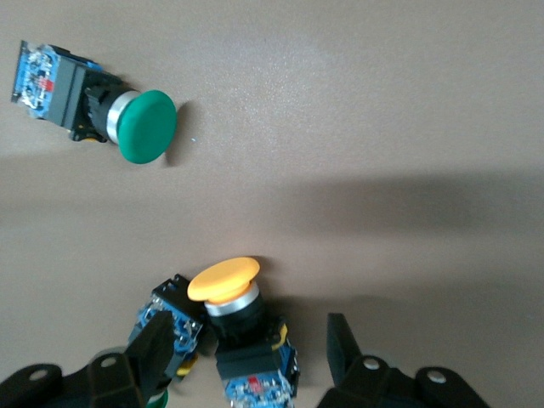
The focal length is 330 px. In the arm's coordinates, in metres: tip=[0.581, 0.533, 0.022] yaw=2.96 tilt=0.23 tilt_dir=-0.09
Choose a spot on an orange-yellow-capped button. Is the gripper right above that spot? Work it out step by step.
Orange-yellow-capped button: pixel (223, 280)
Spot straight below the gripper: (252, 325)
Error right in the image: about -0.012 m
Error up in the image: about 0.024 m
Image right, in the arm's axes = (cos(yaw), sin(yaw)) = (cos(2.96), sin(2.96)) = (-0.984, 0.181)
Image up, in the arm's axes = (-sin(yaw), cos(yaw)) = (-0.181, -0.984)
Move = error right * image right + error up * image up = -0.012 * (-0.984, 0.181) + 0.024 * (-0.181, -0.984) = (0.007, -0.026) m
Goal = tip + move = (0.581, 0.533) + (0.007, -0.026) = (0.588, 0.507) m
Length of the move = sqrt(0.007^2 + (-0.026)^2) = 0.027 m
Lined up (within 0.02 m)? 0.027 >= 0.02, so no
